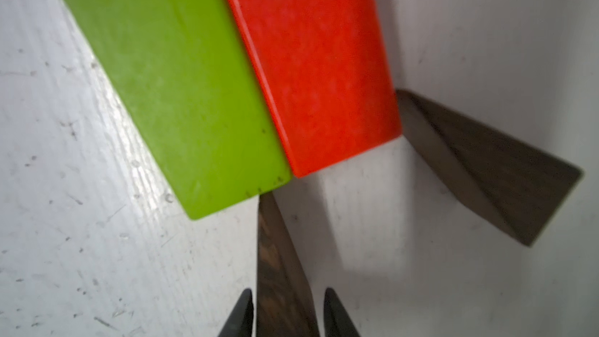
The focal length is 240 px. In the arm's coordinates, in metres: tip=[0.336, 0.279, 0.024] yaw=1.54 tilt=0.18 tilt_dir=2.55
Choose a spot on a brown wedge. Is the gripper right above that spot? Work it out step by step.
Brown wedge: at (282, 286)
Going straight down, the gripper lands at: (290, 301)
Gap right in the image: about -0.005 m
Gap up in the image: about 0.022 m
Image right, in the arm's axes = (cos(yaw), sin(yaw)) = (cos(1.54), sin(1.54)) = (0.031, 1.000)
Image up, in the arm's axes = (-sin(yaw), cos(yaw)) = (-1.000, 0.031)
Move = gap right * image right + gap up * image up = -0.005 * (0.031, 1.000) + 0.022 * (-1.000, 0.031) = (-0.022, -0.004) m
Target = tip + move = (0.336, 0.279) + (-0.022, -0.004) = (0.314, 0.275) m
Distance to move = sqrt((-0.022)^2 + (-0.004)^2) = 0.022 m
Lined up (within 0.02 m)? 0.022 >= 0.02, so no
